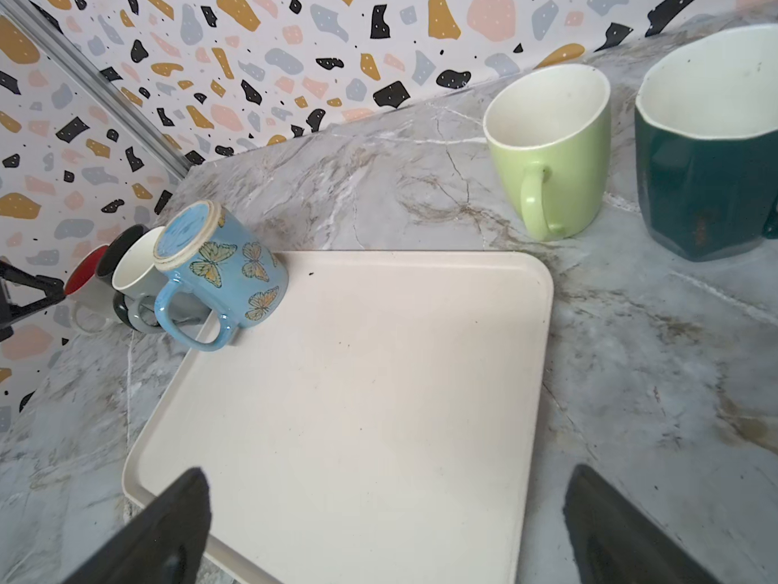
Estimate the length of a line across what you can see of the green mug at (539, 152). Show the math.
Physical span ≈ 7.9 cm
Edges: (490, 152), (610, 152)
Span in the image = 610 - 490 = 120 px
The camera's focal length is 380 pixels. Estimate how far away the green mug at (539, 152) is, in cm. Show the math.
Depth = focal length × physical span / span in the image = 380 × 7.9 / 120 = 25.0 cm
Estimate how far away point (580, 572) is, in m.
0.088
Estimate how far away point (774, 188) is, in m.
0.194
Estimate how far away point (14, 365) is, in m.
0.614
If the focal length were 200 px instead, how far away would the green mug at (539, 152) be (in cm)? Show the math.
Depth = focal length × physical span / span in the image = 200 × 7.9 / 120 = 13.2 cm
